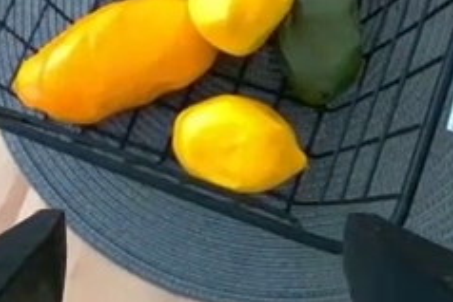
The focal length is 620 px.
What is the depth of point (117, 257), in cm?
34.7
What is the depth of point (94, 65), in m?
0.321
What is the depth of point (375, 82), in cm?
35.0
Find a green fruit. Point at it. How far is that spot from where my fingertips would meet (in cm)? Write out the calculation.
Where the fingertips would meet: at (219, 242), depth ~ 11.0 cm
Green fruit: at (322, 38), depth ~ 31.2 cm
Ahead = object depth - fingertip depth = 31.2 - 11.0 = 20.2 cm
Right of the fingertips ~ 7.1 cm
Down from the fingertips ~ -6.8 cm
Distance = sqrt(ahead**2 + right**2 + down**2) = sqrt(20.2**2 + 7.1**2 + (-6.8)**2) = 22.5 cm
